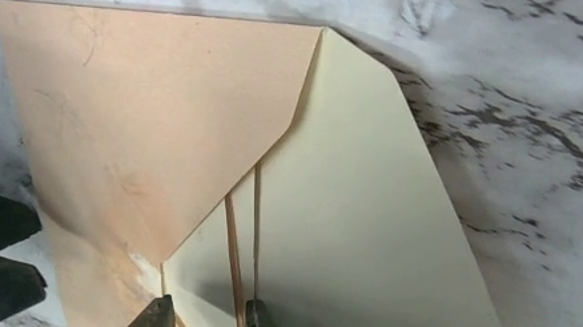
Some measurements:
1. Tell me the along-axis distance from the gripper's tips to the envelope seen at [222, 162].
1.9 cm
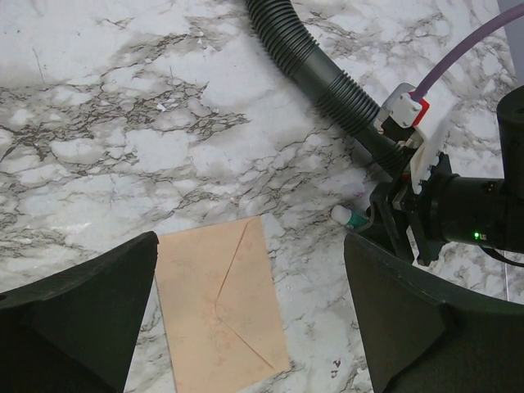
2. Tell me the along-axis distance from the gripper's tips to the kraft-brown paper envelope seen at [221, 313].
3.4 cm
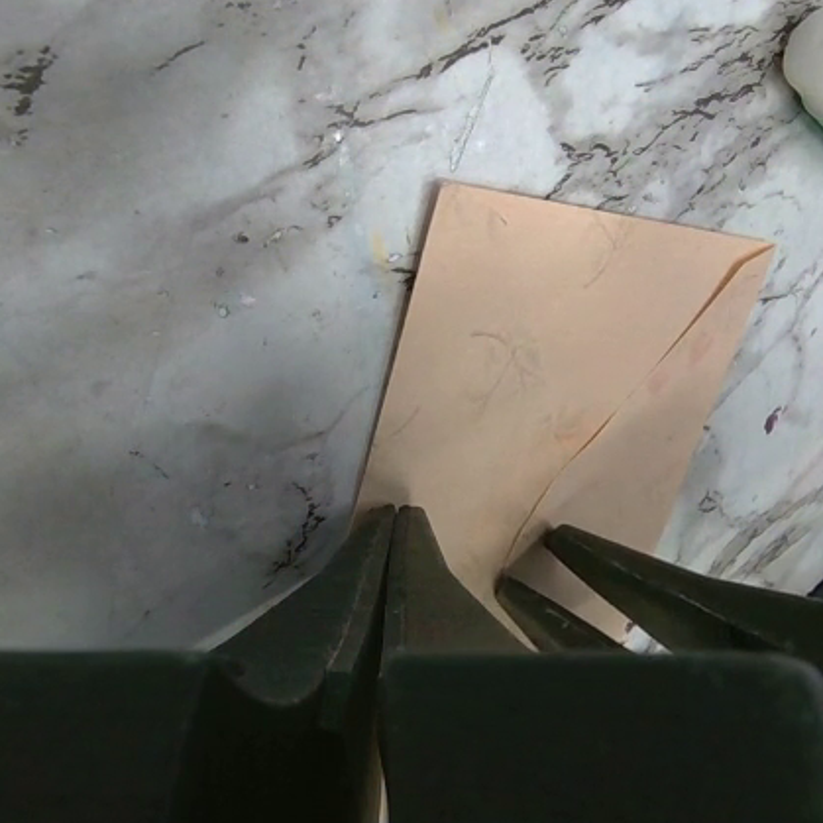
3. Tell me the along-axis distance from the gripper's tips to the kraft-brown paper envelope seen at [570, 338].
3.8 cm
